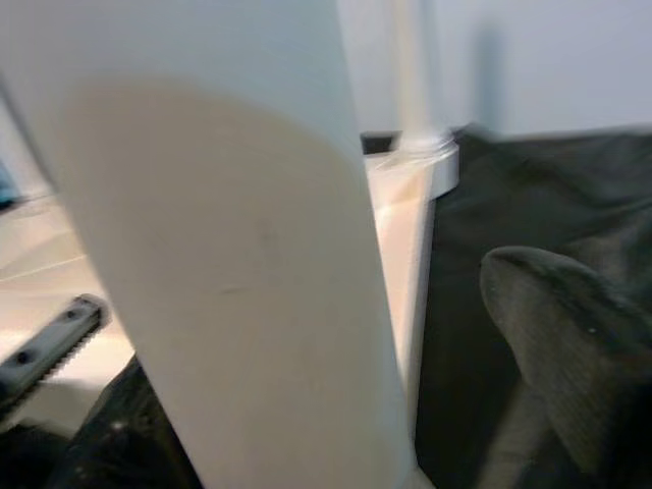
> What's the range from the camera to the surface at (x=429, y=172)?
0.423 metres
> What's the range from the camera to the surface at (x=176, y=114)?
0.061 metres
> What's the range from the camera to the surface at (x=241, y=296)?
0.067 metres
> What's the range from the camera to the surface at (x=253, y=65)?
0.060 metres
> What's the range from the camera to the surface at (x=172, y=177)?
0.062 metres
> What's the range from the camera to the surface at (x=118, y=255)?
0.063 metres
